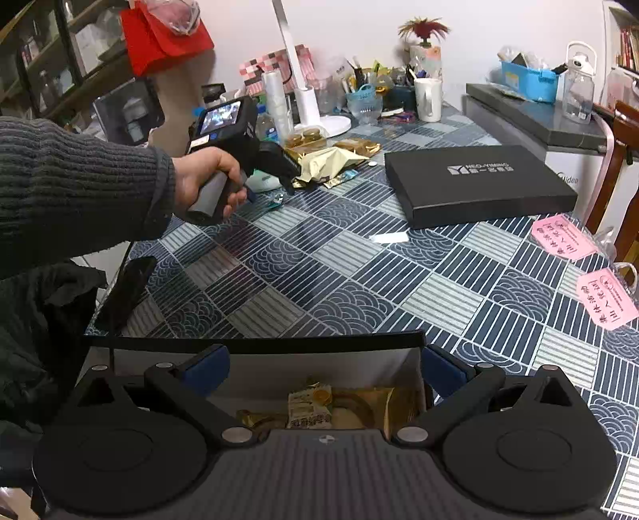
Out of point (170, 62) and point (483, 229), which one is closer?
point (483, 229)

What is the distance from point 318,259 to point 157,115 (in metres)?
0.851

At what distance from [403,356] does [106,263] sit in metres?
1.404

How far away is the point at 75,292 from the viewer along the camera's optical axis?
478 mm

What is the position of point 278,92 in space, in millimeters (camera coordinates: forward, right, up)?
(672, -126, 481)

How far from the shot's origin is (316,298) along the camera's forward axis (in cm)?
37.9

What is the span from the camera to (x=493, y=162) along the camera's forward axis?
0.480 metres

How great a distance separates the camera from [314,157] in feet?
1.782

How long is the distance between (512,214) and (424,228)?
16.1cm

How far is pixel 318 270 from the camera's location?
1.356ft

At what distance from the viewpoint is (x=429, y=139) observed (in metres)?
0.676

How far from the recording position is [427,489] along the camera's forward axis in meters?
0.041

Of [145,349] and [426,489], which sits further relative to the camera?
[145,349]

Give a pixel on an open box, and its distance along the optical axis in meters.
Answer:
(256, 344), 0.206 meters

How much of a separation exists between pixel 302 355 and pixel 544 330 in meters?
0.283

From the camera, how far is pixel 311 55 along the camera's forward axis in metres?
0.872

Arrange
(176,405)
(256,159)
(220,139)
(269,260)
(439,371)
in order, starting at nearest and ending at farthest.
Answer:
(176,405) → (439,371) → (220,139) → (256,159) → (269,260)

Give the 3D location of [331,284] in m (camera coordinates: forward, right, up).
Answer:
(0.393, 0.006, -0.011)
